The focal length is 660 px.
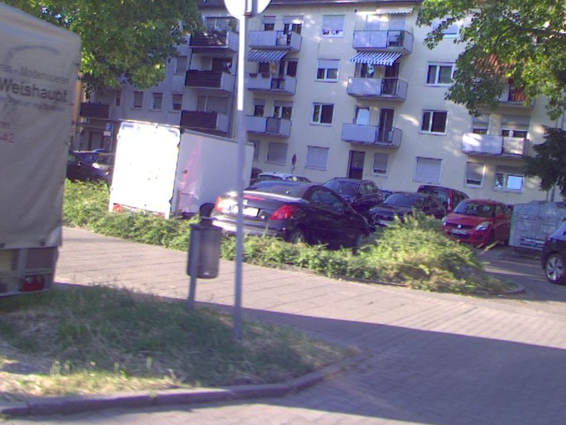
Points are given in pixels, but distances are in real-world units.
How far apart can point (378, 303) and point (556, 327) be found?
7.35 feet

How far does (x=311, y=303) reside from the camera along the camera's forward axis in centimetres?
792

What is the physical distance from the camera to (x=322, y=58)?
1693 inches

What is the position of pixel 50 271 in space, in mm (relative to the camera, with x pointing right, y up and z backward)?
(-2034, -498, -5809)

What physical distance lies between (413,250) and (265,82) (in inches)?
1328

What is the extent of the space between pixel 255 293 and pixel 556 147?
1677cm

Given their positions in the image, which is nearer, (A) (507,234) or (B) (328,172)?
(A) (507,234)

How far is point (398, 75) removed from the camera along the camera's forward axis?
4026cm

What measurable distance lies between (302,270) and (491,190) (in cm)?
2971

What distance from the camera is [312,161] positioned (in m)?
43.3

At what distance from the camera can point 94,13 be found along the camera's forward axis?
12517mm

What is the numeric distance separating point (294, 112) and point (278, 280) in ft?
116

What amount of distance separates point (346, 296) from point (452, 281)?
7.67 feet

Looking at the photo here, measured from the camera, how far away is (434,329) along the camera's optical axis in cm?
730

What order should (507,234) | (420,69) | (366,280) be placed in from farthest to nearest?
(420,69)
(507,234)
(366,280)

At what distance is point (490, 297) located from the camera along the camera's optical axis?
10.3m

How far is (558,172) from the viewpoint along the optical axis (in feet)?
73.8

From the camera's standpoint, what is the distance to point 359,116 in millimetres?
42961

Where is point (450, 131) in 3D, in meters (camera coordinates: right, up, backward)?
(9.85, 4.58, -38.59)

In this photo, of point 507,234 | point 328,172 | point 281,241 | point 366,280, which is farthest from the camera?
point 328,172

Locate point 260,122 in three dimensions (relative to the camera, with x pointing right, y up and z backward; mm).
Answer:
(-1459, 5718, -43638)

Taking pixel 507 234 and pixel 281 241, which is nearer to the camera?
pixel 281 241

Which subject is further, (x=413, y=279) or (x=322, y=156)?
(x=322, y=156)
